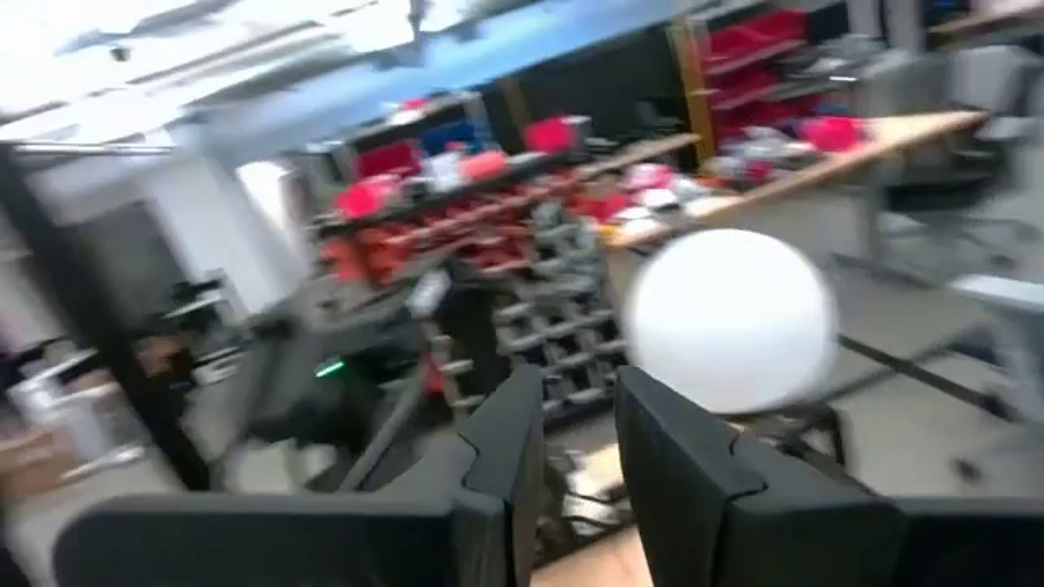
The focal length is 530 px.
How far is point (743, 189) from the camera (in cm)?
243.2
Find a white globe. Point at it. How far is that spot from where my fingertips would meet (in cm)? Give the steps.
Where the fingertips would meet: pixel (575, 385), depth ≈ 10.9 cm
White globe: pixel (729, 317), depth ≈ 48.1 cm
Forward = object depth − fingertip depth = 48.1 − 10.9 = 37.2 cm
Right of the fingertips ≈ 17.8 cm
Down from the fingertips ≈ 0.1 cm
Total distance = √(forward² + right² + down²) = √(37.2² + 17.8² + 0.1²) = 41.2 cm
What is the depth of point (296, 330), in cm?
32.8
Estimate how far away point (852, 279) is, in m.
2.924
